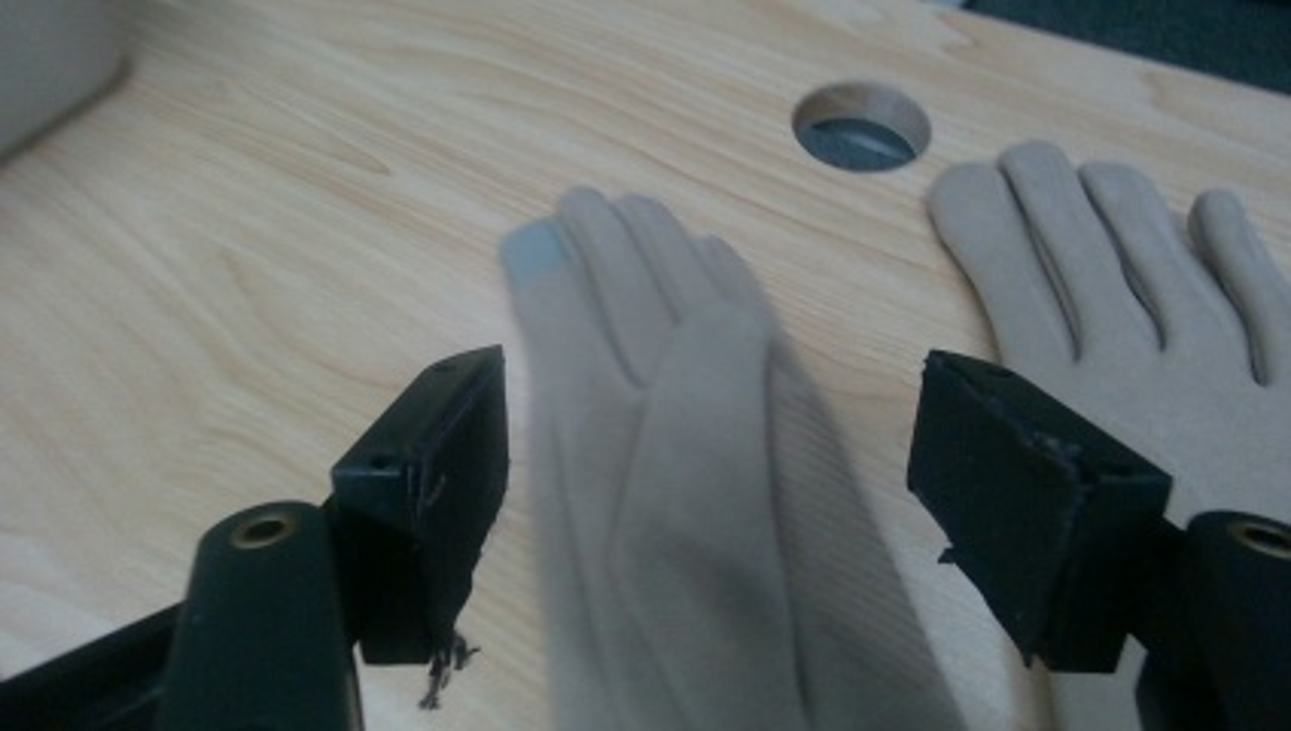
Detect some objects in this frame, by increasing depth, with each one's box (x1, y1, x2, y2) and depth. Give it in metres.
beige glove: [502, 192, 956, 731], 0.147 m
beige glove: [929, 143, 1291, 731], 0.166 m

